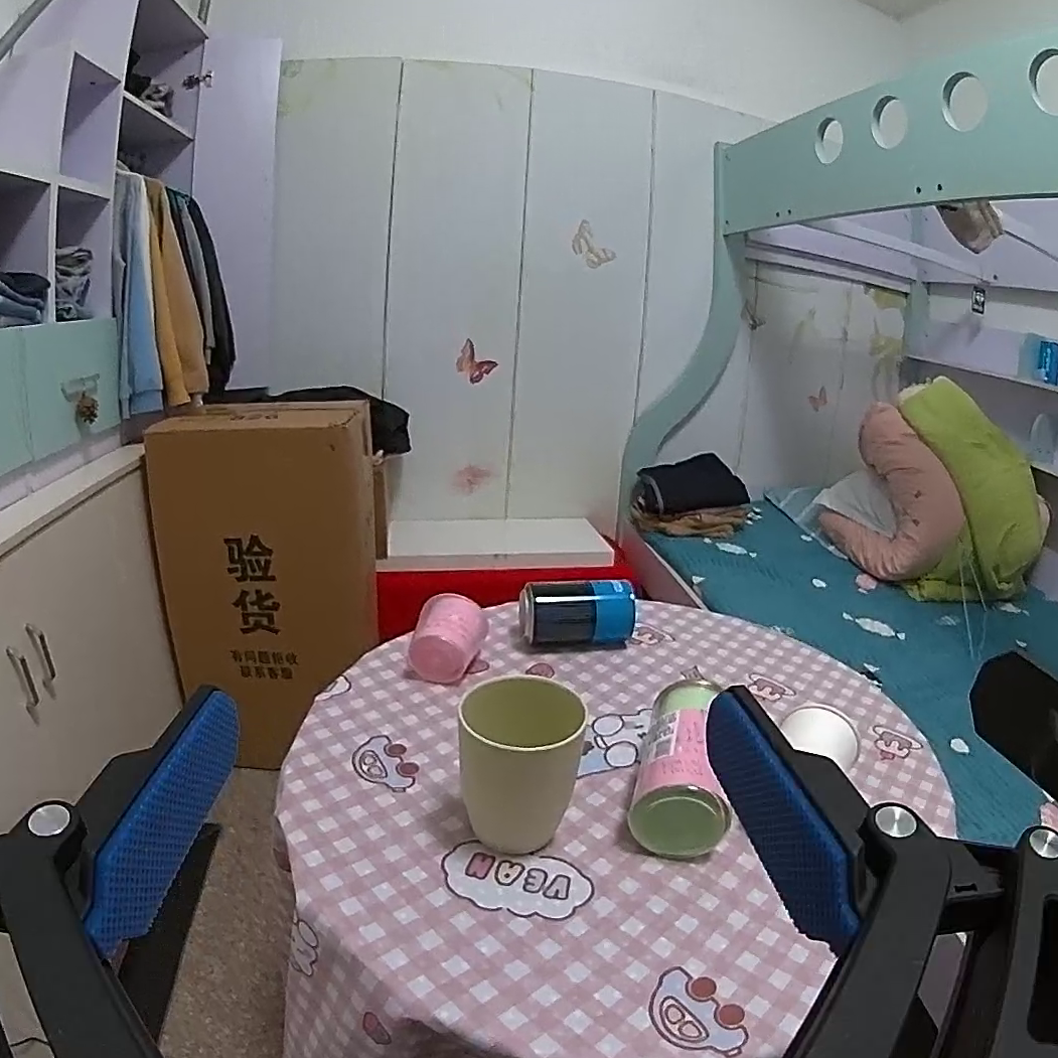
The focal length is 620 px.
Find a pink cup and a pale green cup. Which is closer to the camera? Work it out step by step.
Pink cup: at (451, 627), depth ≈ 55.7 cm
Pale green cup: at (518, 723), depth ≈ 39.1 cm
Compare the depths: 39.1 < 55.7
Closer to the camera: pale green cup
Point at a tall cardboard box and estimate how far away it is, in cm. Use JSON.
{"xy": [261, 495], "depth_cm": 113.9}
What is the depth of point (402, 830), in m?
0.38
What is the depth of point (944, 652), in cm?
105.0
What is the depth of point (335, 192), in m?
1.60
